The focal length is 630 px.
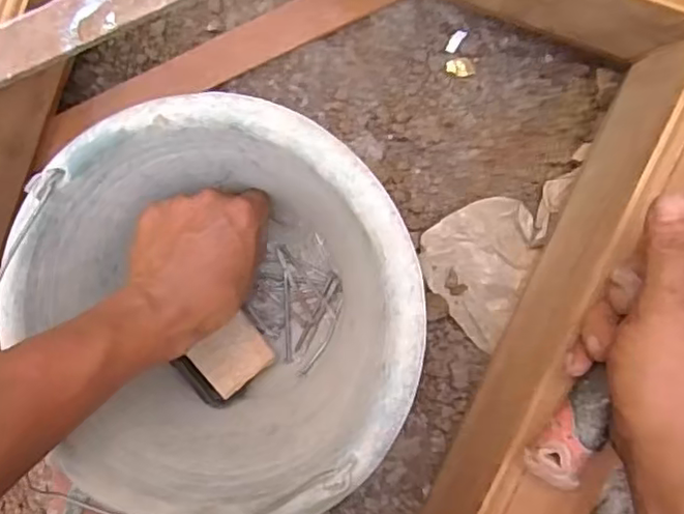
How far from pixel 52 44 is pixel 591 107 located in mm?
417

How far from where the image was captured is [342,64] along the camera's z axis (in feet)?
1.713

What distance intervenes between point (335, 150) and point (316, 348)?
200 millimetres

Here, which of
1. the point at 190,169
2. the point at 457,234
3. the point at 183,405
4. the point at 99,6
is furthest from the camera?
the point at 457,234

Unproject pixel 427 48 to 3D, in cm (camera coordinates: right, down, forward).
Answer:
(6.4, -16.7, 53.8)

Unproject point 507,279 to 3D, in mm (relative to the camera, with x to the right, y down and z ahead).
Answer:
(125, 19, 535)

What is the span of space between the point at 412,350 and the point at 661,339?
11.3 cm

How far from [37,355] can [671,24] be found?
0.416m

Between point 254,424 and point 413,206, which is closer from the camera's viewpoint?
point 254,424

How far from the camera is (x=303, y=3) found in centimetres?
51.3

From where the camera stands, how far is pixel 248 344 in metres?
0.491

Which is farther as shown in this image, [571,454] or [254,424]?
[254,424]

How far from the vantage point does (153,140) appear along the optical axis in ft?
1.237

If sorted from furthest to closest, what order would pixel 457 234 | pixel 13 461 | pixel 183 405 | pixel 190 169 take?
pixel 457 234 → pixel 183 405 → pixel 190 169 → pixel 13 461

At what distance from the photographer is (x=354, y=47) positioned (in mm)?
524

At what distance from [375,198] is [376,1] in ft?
0.766

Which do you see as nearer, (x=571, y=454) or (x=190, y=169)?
(x=571, y=454)

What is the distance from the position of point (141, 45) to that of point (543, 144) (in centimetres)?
34.3

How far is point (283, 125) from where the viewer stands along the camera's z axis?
0.358 metres

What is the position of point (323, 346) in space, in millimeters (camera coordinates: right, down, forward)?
(-18, 72, 506)

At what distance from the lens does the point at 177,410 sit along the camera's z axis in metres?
0.467

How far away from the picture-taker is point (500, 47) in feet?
1.782

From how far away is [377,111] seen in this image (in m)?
0.530
